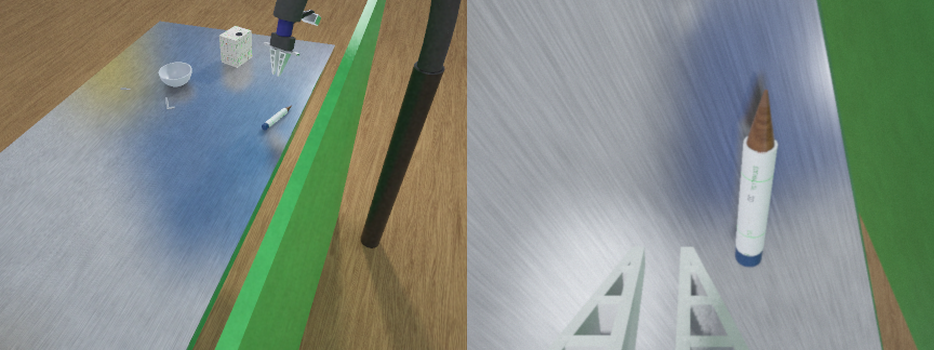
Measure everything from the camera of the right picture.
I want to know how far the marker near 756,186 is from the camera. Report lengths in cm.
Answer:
25.0cm or so.
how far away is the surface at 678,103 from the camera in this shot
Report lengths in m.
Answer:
The camera is 0.234m from the surface at 678,103.
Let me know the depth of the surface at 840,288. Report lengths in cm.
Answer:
It's roughly 34.8cm from the lens.
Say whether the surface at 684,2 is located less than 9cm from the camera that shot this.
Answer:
No.
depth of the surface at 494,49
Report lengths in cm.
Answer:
The depth is 21.0cm.
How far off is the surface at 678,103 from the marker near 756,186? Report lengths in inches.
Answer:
About 2.5in, straight-line.
